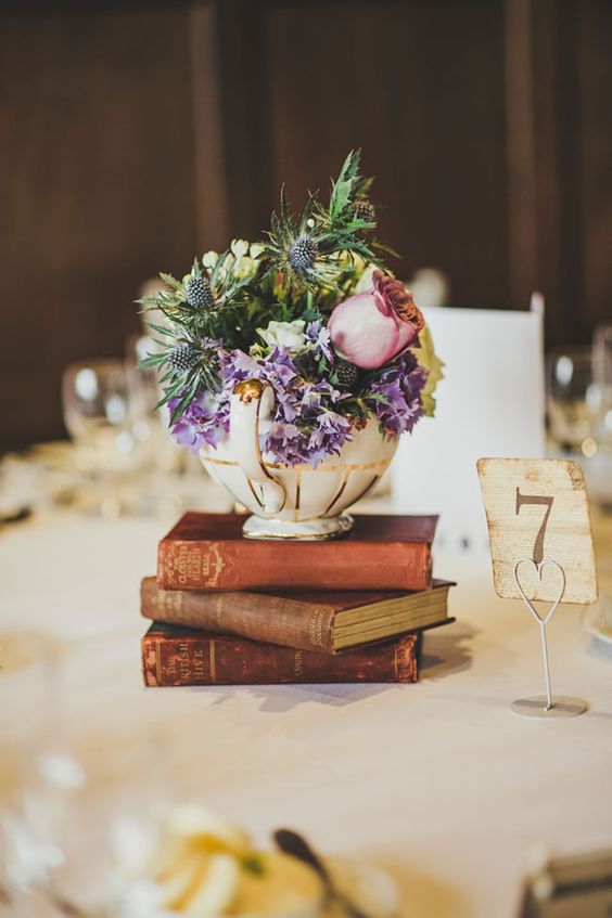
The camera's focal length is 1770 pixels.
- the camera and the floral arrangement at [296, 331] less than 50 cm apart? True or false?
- false
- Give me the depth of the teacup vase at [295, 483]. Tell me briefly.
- 120.3 cm or so.
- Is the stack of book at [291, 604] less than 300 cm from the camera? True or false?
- true
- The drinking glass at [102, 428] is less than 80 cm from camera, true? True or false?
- false
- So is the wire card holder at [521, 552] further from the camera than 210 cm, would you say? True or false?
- false
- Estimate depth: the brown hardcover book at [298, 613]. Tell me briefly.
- Somewhere near 116.1 cm.
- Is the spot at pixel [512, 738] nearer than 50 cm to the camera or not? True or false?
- false
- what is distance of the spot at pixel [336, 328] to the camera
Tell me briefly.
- It's 116.5 cm away.
